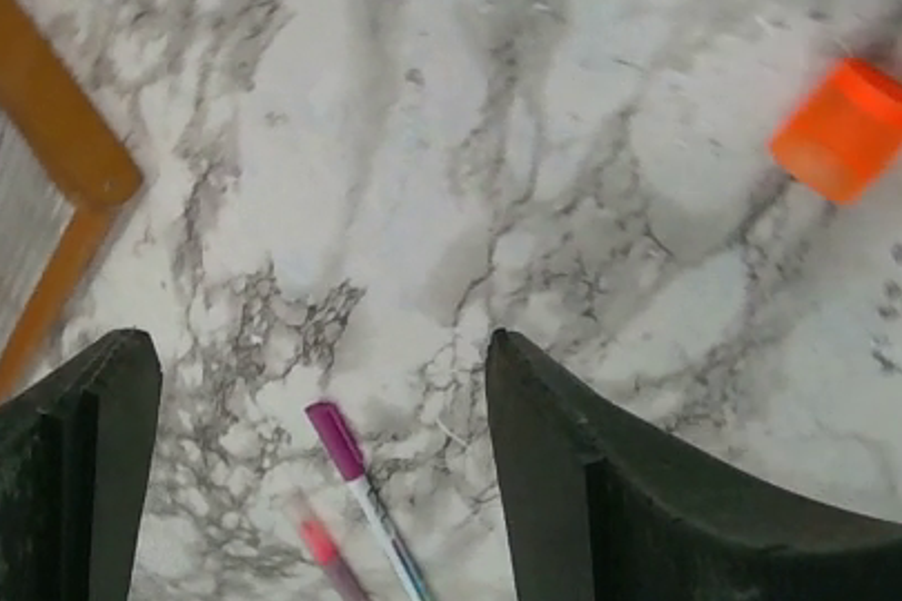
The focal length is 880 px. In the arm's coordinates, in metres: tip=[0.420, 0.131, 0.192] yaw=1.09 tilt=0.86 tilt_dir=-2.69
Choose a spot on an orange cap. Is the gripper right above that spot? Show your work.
Orange cap: pixel (863, 114)
Where the gripper would land: (715, 144)
Error right in the image ≈ 0.041 m
Error up in the image ≈ 0.018 m
Image right, in the arm's axes = (cos(yaw), sin(yaw)) = (cos(1.09), sin(1.09)) = (0.462, 0.887)
Image up, in the arm's axes = (-sin(yaw), cos(yaw)) = (-0.887, 0.462)
Move = error right × image right + error up × image up = 0.041 × (0.462, 0.887) + 0.018 × (-0.887, 0.462) = (0.003, 0.045) m
Target = tip + move = (0.420, 0.131) + (0.003, 0.045) = (0.423, 0.176) m
Length of the move = √(0.003² + 0.045²) = 0.045 m
Lined up (within 0.02 m)? 0.045 ≥ 0.02, so no
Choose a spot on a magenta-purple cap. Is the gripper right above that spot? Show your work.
Magenta-purple cap: pixel (328, 419)
Where the gripper would land: (715, 144)
Error right in the image ≈ -0.164 m
Error up in the image ≈ -0.169 m
Image right, in the arm's axes = (cos(yaw), sin(yaw)) = (cos(1.09), sin(1.09)) = (0.462, 0.887)
Image up, in the arm's axes = (-sin(yaw), cos(yaw)) = (-0.887, 0.462)
Move = error right × image right + error up × image up = -0.164 × (0.462, 0.887) + (-0.169) × (-0.887, 0.462) = (0.074, -0.224) m
Target = tip + move = (0.420, 0.131) + (0.074, -0.224) = (0.494, -0.093) m
Length of the move = √(0.074² + (-0.224)²) = 0.236 m
Lined up (within 0.02 m)? 0.236 ≥ 0.02, so no
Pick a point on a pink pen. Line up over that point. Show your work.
Pink pen: pixel (317, 537)
Where the gripper would land: (715, 144)
Error right in the image ≈ -0.184 m
Error up in the image ≈ -0.259 m
Image right, in the arm's axes = (cos(yaw), sin(yaw)) = (cos(1.09), sin(1.09)) = (0.462, 0.887)
Image up, in the arm's axes = (-sin(yaw), cos(yaw)) = (-0.887, 0.462)
Move = error right × image right + error up × image up = -0.184 × (0.462, 0.887) + (-0.259) × (-0.887, 0.462) = (0.145, -0.283) m
Target = tip + move = (0.420, 0.131) + (0.145, -0.283) = (0.565, -0.152) m
Length of the move = √(0.145² + (-0.283)²) = 0.318 m
Lined up already (within 0.02 m)? 0.318 ≥ 0.02, so no
